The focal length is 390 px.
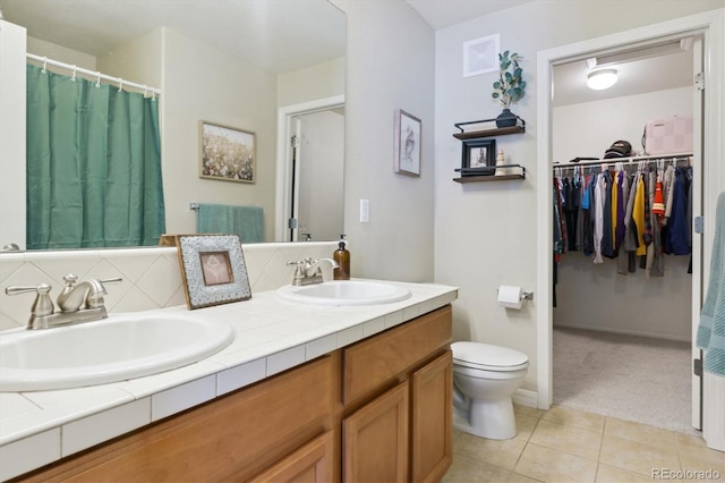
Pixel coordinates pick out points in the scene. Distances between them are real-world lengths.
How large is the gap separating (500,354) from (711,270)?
966mm

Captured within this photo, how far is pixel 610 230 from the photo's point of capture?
3586mm

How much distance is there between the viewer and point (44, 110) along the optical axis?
1008mm

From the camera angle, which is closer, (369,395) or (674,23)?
(369,395)

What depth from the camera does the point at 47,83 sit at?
3.35 ft

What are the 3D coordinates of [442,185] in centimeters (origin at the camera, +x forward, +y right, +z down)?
(273, 56, -39)

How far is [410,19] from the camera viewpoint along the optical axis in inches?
96.3

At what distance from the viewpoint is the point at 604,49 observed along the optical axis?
7.25ft

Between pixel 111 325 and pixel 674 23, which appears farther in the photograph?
pixel 674 23

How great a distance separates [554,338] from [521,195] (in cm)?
218

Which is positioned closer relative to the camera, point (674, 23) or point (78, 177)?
point (78, 177)

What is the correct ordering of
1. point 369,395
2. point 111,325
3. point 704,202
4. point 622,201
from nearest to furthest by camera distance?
point 111,325 < point 369,395 < point 704,202 < point 622,201

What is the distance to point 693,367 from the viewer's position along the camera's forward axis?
6.83 ft

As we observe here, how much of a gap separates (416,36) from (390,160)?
0.90 meters

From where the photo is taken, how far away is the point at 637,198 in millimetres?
3461

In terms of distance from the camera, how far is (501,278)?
2512 millimetres

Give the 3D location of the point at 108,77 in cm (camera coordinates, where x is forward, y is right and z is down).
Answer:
(112, -73, -47)

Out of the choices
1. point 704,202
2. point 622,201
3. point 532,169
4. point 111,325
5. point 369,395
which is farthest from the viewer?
point 622,201

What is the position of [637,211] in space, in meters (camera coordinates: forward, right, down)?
(3.46, 2.44, -0.27)

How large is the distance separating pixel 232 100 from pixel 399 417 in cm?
127

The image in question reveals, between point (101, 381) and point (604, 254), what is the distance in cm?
406

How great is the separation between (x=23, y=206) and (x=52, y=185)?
0.28 feet

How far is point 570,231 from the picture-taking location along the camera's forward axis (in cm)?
380
